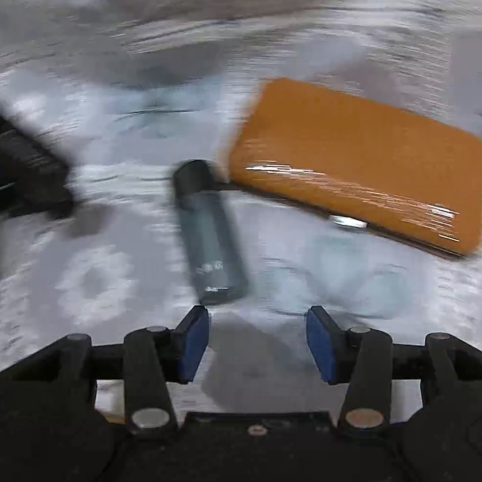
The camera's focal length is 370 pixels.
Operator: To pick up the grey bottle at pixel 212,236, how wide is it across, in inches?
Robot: 1.0
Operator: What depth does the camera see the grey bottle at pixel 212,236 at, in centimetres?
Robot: 17.5
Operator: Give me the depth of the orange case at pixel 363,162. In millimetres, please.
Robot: 181
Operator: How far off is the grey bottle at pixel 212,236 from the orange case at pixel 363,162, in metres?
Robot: 0.085
